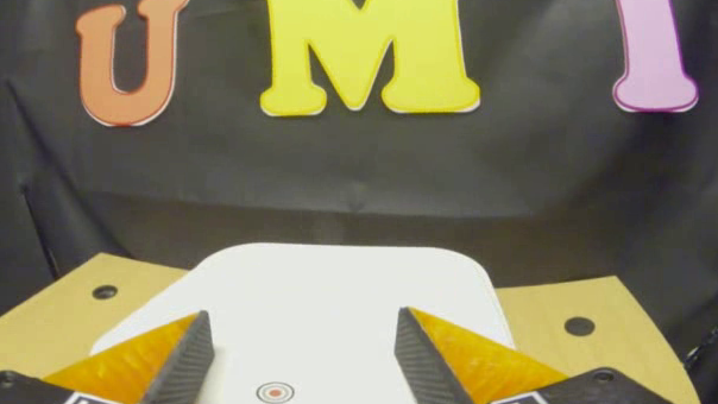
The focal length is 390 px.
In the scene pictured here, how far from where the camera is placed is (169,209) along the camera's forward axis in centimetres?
70.4

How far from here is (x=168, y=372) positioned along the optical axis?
0.096 meters

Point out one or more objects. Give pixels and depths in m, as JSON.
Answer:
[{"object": "lid", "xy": [314, 333], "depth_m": 0.182}]

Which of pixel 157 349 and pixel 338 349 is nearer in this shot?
pixel 157 349

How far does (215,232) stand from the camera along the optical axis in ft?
2.317

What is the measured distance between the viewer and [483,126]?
21.13 inches

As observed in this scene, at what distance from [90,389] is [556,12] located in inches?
25.37

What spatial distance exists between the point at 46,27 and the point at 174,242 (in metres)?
0.704

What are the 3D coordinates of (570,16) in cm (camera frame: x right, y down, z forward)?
(33.0, -29.5, 43.7)

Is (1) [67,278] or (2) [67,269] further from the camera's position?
(2) [67,269]

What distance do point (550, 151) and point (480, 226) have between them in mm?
174

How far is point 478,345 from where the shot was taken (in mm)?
123

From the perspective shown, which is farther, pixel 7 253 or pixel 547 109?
pixel 7 253

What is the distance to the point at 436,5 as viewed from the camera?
0.485 meters

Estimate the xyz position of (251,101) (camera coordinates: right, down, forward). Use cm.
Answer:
(-18.1, -19.2, 60.4)

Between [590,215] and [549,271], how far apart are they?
5.44 inches

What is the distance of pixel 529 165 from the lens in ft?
1.767

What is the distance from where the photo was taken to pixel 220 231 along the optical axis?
0.703 meters
